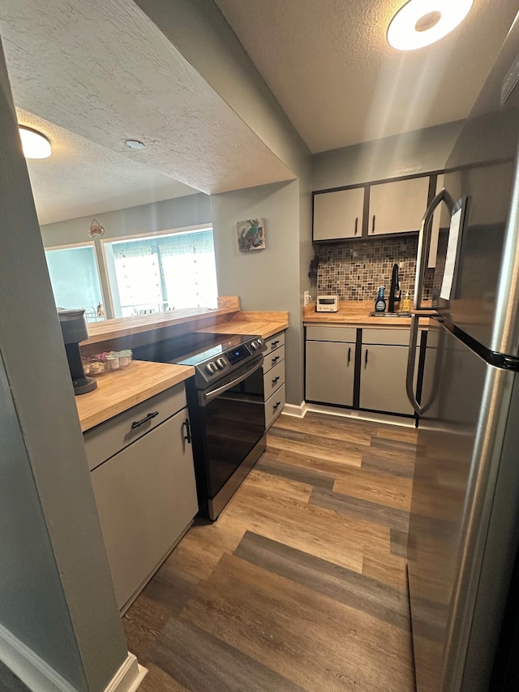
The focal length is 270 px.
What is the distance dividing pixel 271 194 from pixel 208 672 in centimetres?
286

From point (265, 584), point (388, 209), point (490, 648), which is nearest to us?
point (490, 648)

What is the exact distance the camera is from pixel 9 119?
54 centimetres

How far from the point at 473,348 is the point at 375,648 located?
1.19 m

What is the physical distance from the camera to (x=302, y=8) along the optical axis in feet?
3.94

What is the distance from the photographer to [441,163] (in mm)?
2207

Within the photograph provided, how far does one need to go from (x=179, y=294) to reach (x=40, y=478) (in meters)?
4.04

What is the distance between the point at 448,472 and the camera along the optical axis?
63cm

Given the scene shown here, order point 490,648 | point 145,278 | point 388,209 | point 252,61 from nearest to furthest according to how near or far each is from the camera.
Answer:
point 490,648 < point 252,61 < point 388,209 < point 145,278

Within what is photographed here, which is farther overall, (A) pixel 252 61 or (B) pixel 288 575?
(A) pixel 252 61

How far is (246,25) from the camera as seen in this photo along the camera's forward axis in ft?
4.18

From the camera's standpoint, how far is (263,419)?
210cm

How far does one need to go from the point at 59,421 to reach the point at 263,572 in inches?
45.4

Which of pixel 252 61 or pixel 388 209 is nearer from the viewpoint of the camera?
pixel 252 61

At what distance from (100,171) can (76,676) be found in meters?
3.65

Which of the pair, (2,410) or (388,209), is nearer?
(2,410)

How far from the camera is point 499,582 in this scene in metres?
0.47

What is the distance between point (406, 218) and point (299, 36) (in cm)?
150

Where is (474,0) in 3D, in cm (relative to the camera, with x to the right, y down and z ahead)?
(93, -149, 117)

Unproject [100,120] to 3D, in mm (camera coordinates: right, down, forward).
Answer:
(-797, -1128, 1356)

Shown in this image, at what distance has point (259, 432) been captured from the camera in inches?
79.0

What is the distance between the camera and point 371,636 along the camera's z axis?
3.34 feet

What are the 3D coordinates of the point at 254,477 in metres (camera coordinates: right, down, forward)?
(-0.04, 0.90, 1.85)
